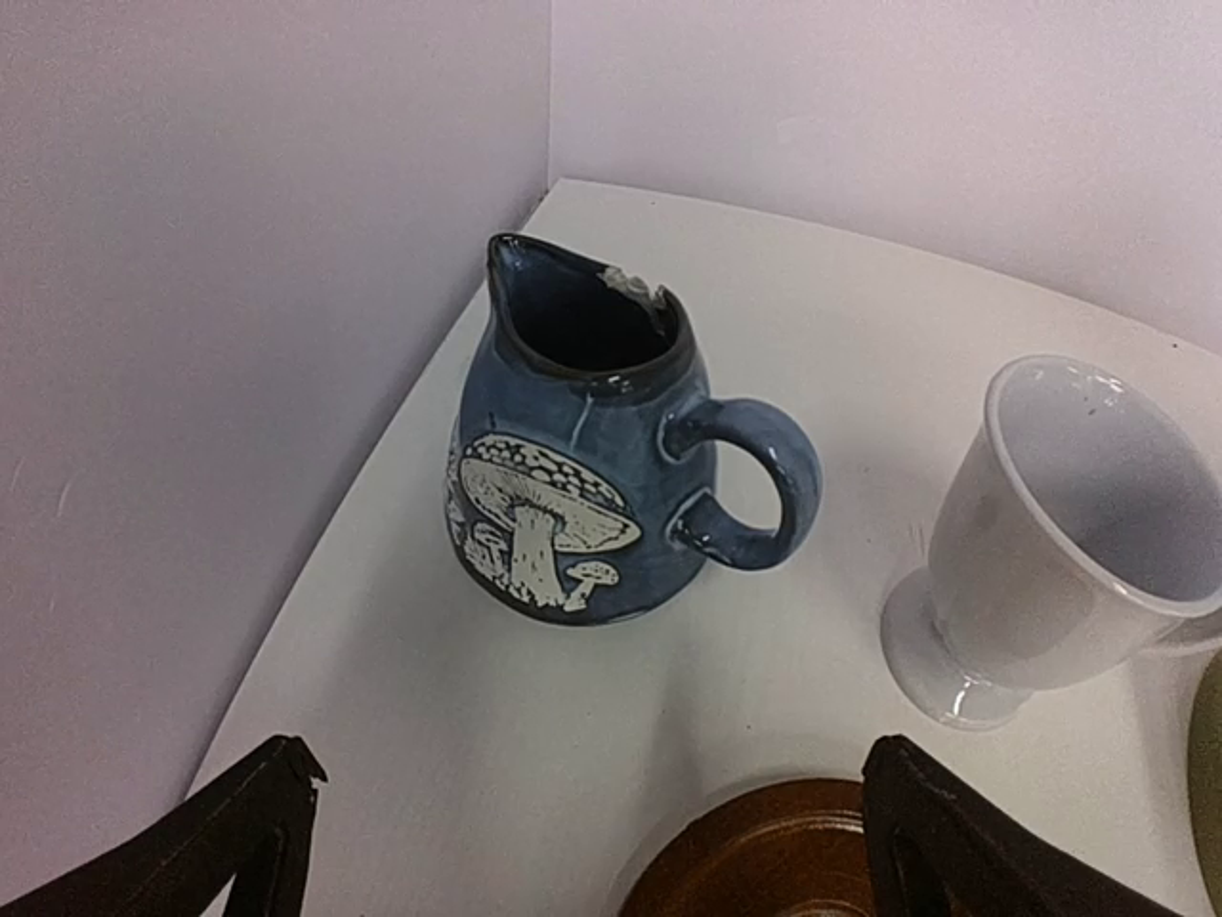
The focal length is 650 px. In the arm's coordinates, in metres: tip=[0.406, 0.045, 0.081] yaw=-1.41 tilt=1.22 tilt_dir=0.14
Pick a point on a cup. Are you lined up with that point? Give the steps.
Cup: at (1083, 600)
Going straight down, the gripper lands at: (574, 857)
Gap right in the picture: about 0.107 m
Gap up in the picture: about 0.027 m
Picture right, in the arm's axes = (cos(yaw), sin(yaw)) = (cos(-1.41), sin(-1.41)) = (0.160, -0.987)
Picture up, in the arm's axes = (-sin(yaw), cos(yaw)) = (0.987, 0.160)
Move = gap right * picture right + gap up * picture up = 0.107 * (0.160, -0.987) + 0.027 * (0.987, 0.160) = (0.044, -0.101) m
Target = tip + move = (0.406, 0.045) + (0.044, -0.101) = (0.450, -0.056) m
Distance to move = sqrt(0.044^2 + (-0.101)^2) = 0.110 m
Lined up (within 0.02 m)? 0.110 >= 0.02, so no
